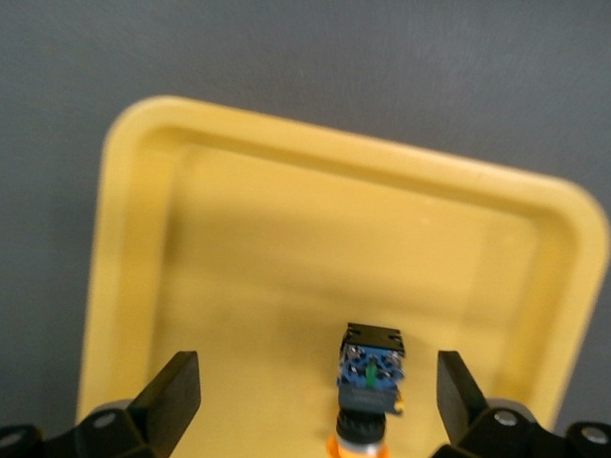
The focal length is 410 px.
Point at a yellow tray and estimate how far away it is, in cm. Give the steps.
Position in the image: (293, 231)
Endpoints: (92, 268), (572, 369)
Size in the image = sqrt((572 - 92)^2 + (369 - 268)^2) = 491 px
Actual size ≈ 26.3 cm
Distance from the camera = focal length * actual size / size in the image = 410 * 26.3 / 491 = 22.0 cm
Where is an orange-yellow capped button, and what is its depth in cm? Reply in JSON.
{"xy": [368, 390], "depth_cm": 22.1}
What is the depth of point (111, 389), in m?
0.243
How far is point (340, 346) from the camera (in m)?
0.241
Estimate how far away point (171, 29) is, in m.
0.229
